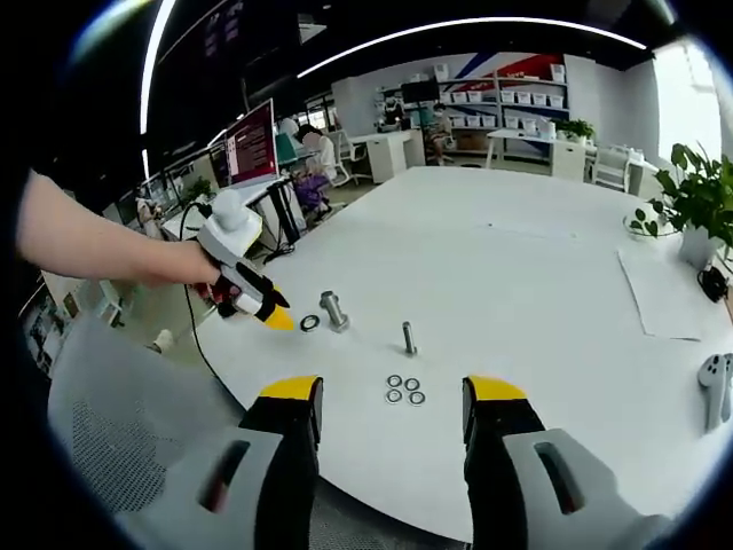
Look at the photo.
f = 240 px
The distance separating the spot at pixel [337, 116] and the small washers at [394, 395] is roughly 6380 millimetres.
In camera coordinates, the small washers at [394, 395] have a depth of 261 millimetres.
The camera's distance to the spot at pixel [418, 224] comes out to 606 millimetres.
